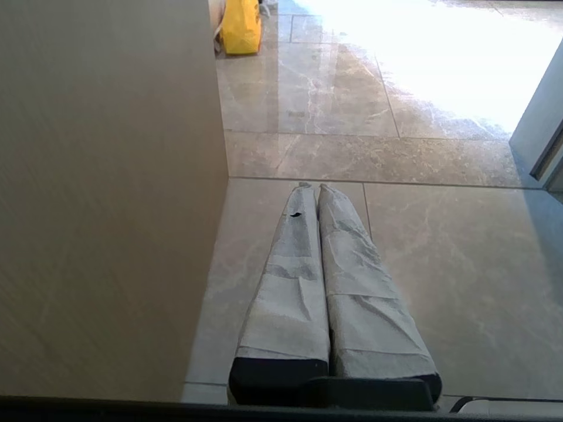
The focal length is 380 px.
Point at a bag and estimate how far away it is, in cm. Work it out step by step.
Pixel: (241, 22)
Edge pixels: (221, 27), (261, 27)
Size in the image = 261 − 221 = 40 px
True size ≈ 17.8 cm
Depth = focal length × true size / size in the image = 380 × 17.8 / 40 = 169.1 cm
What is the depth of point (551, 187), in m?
1.11
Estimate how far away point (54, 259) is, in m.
0.31
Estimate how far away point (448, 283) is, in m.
0.89
